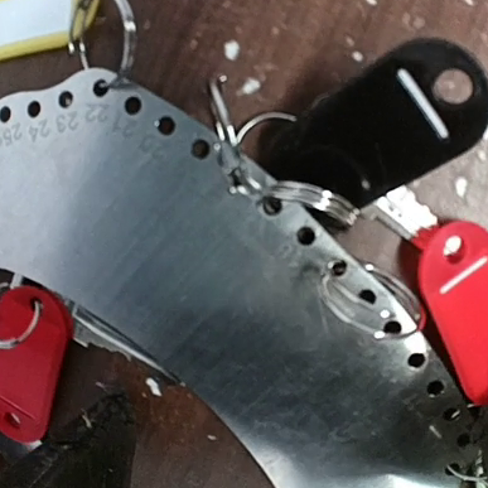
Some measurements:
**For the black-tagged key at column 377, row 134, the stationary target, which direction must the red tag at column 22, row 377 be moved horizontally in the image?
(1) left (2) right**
2

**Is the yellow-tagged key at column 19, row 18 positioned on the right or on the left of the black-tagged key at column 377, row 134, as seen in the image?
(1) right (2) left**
2

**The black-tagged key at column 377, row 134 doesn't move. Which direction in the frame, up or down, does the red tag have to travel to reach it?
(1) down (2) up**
2

